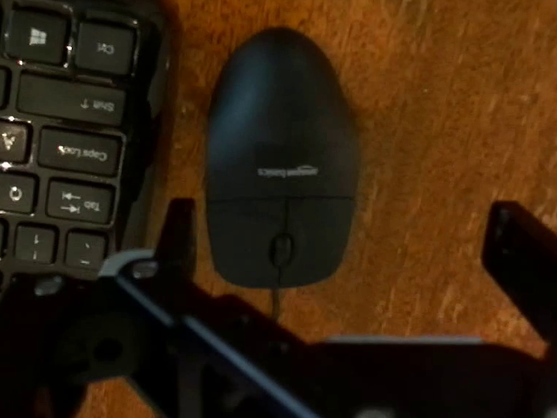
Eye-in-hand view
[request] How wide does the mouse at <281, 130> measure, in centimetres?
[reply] 5.9 cm
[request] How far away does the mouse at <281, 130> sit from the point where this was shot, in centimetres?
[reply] 19.6 cm
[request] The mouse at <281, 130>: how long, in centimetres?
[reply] 10.3 cm
